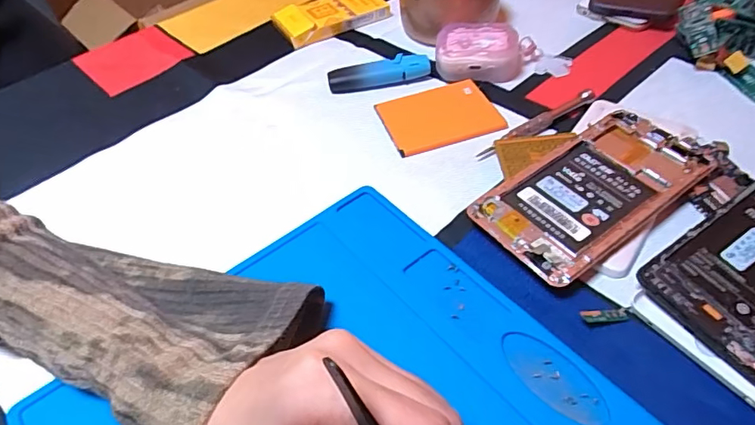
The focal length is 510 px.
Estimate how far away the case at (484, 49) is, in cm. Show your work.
Edge pixels: (435, 53), (522, 54)
True size across the view ≈ 7.1 cm
Size in the image = sqrt((522 - 435)^2 + (54 - 53)^2) = 87 px
Depth = focal length * true size / size in the image = 510 * 7.1 / 87 = 41.6 cm
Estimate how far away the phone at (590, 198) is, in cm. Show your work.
Edge pixels: (509, 252), (670, 134)
True size across the view ≈ 11.9 cm
Size in the image = sqrt((670 - 509)^2 + (252 - 134)^2) = 200 px
Depth = focal length * true size / size in the image = 510 * 11.9 / 200 = 30.3 cm
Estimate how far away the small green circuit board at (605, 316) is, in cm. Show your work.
Edge pixels: (581, 317), (629, 314)
True size across the view ≈ 2.5 cm
Size in the image = sqrt((629 - 581)^2 + (317 - 314)^2) = 48 px
Depth = focal length * true size / size in the image = 510 * 2.5 / 48 = 26.6 cm
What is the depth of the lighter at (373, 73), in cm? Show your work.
Edge pixels: (328, 84), (431, 62)
True size across the view ≈ 8.6 cm
Size in the image = sqrt((431 - 328)^2 + (84 - 62)^2) = 105 px
Depth = focal length * true size / size in the image = 510 * 8.6 / 105 = 41.8 cm
